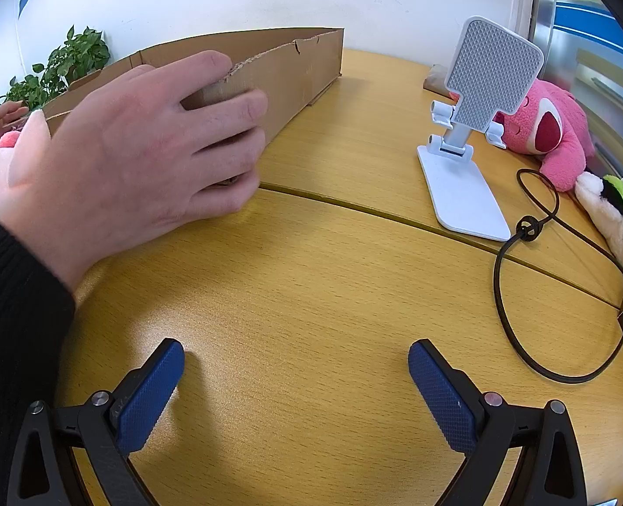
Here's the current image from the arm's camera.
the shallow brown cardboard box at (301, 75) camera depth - 22.5 centimeters
